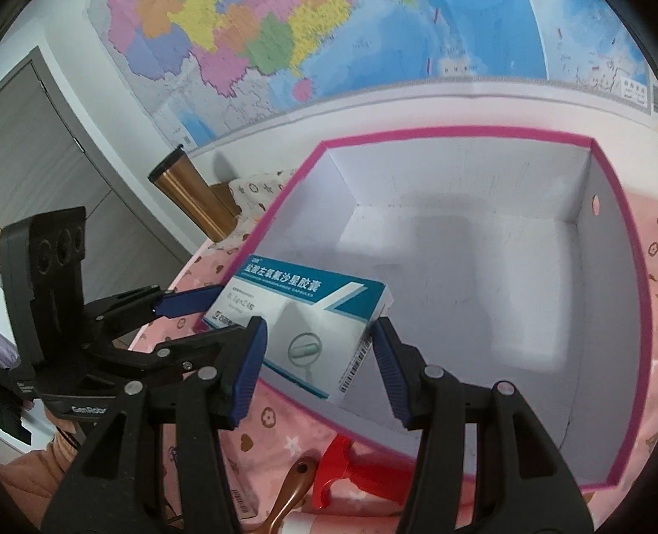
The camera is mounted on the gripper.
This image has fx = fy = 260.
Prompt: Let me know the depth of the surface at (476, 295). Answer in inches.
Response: around 7.9 in

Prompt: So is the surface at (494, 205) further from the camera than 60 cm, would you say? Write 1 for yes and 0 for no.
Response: 0

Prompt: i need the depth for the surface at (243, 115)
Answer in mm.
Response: around 347 mm

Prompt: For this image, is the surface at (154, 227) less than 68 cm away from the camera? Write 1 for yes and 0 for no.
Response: 0

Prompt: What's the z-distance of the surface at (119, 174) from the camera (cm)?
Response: around 94.0 cm

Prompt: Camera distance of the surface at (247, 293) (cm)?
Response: around 16.7 cm

